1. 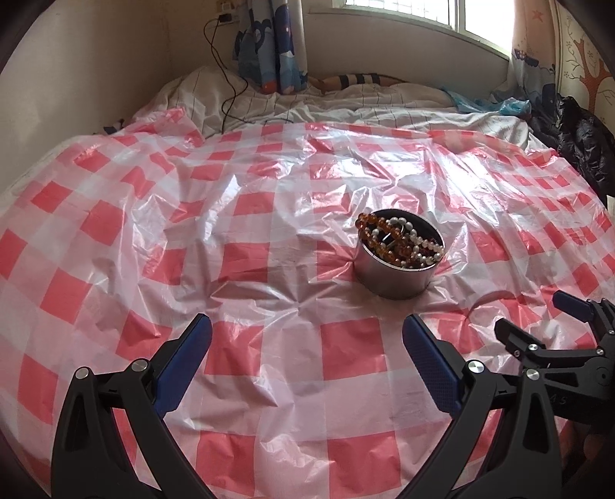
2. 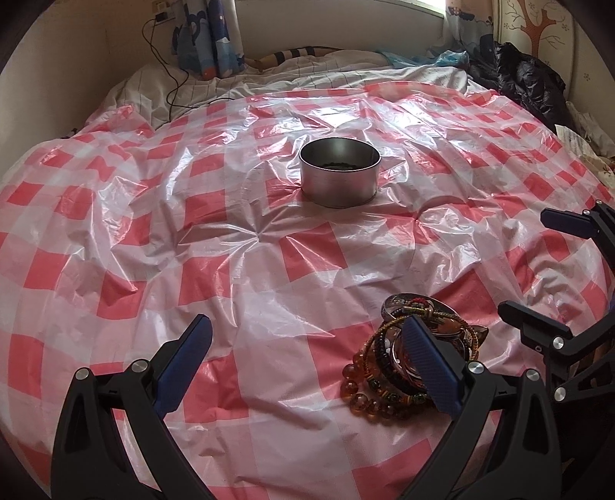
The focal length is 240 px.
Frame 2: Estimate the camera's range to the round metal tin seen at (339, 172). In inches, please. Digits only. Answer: 9.2
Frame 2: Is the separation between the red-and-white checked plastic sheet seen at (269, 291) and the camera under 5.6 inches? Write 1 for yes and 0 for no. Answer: 0
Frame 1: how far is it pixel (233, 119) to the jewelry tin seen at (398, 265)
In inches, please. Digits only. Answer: 26.5
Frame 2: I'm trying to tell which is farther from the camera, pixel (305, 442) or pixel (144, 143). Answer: pixel (144, 143)
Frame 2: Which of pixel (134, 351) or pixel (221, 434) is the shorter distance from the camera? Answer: pixel (221, 434)
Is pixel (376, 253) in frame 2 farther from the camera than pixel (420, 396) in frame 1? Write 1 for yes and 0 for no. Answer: 1
